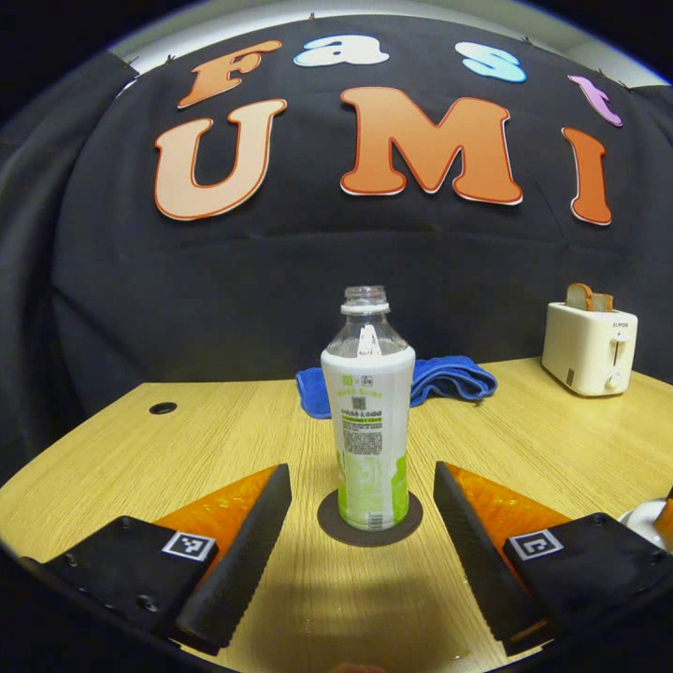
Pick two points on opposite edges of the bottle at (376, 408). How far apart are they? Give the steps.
Physical size ≈ 4.8 cm
Edge pixels: (329, 406), (408, 410)
Apparent size = √((408 - 329)² + (410 - 406)²) = 79 px
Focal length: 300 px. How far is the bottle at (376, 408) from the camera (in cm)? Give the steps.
Depth = focal length × physical size / apparent size = 300 × 4.8 / 79 = 18.2 cm
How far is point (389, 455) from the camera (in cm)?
18.0
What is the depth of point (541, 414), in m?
0.384
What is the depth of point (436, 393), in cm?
49.3
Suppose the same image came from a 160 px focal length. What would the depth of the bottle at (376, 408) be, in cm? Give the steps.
Depth = focal length × physical size / apparent size = 160 × 4.8 / 79 = 9.7 cm
